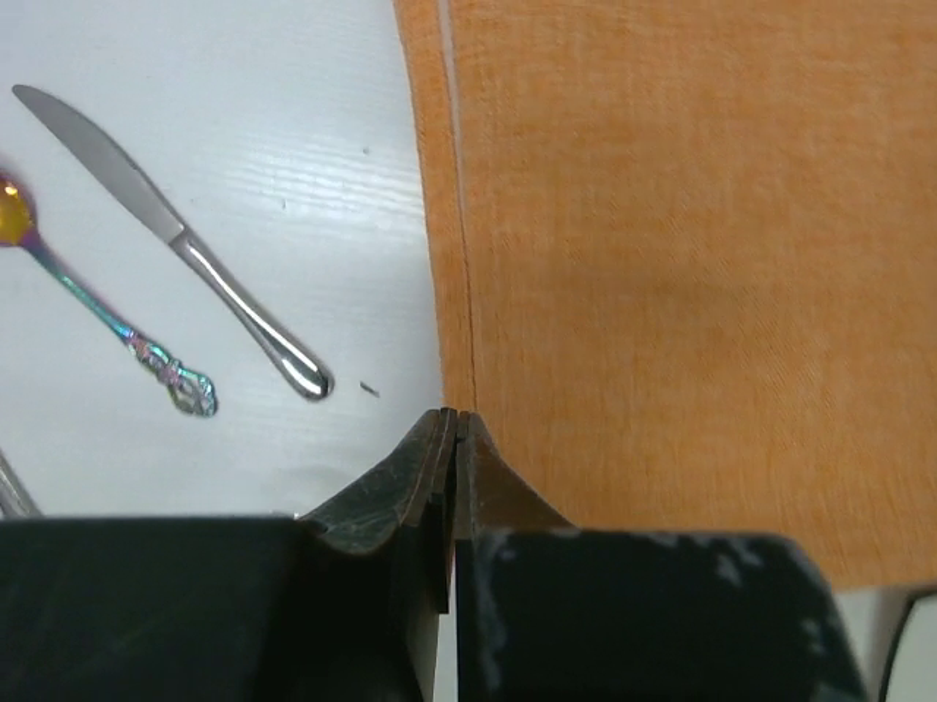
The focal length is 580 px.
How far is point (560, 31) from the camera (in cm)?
23.9
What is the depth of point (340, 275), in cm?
26.6
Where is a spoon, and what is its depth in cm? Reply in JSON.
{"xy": [110, 315], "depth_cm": 26.8}
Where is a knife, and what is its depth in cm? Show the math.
Position in the image: (176, 242)
Edge pixels: (37, 88), (329, 396)
Apparent size = sqrt((329 - 37)^2 + (396 - 88)^2) = 424 px
Physical size ≈ 18.6 cm
Depth = focal length * physical size / apparent size = 580 * 18.6 / 424 = 25.4 cm
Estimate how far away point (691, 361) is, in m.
0.26
